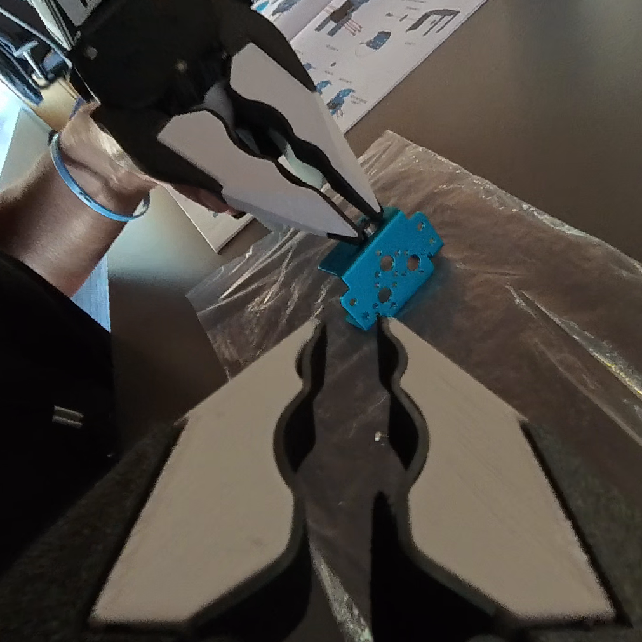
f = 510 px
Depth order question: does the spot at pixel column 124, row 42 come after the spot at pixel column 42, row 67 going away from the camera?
no
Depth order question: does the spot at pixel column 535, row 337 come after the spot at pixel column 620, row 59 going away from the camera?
no
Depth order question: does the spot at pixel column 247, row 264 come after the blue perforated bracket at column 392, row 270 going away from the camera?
yes
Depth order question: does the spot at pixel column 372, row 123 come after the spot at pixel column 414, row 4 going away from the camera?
no
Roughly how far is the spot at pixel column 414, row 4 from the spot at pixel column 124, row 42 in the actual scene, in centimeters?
28.2
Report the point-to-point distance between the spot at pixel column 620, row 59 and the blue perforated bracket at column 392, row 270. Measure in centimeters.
16.8
